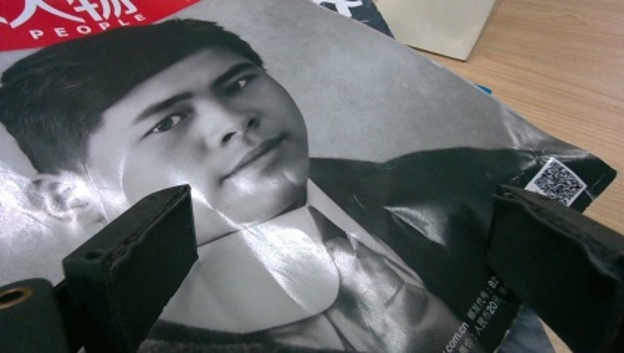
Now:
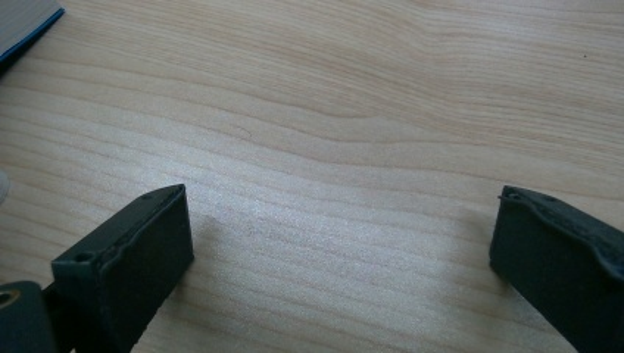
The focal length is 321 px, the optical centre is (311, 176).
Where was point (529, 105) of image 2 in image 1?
out of view
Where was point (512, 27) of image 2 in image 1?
out of view
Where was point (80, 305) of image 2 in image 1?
on the gripper
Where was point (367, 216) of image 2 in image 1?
out of view
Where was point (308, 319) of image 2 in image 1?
out of view
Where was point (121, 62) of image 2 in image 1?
hidden
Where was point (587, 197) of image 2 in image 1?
out of view
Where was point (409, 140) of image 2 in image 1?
out of view
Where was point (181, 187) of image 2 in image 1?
on the gripper
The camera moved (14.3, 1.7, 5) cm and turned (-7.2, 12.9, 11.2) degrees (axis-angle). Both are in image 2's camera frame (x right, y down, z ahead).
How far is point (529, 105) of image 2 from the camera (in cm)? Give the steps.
Match in image 1: out of view, so can't triangulate
Depth by eye: about 11.9 cm
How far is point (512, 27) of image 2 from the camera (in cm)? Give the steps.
Match in image 1: out of view, so can't triangulate
Depth by eye: about 13.4 cm
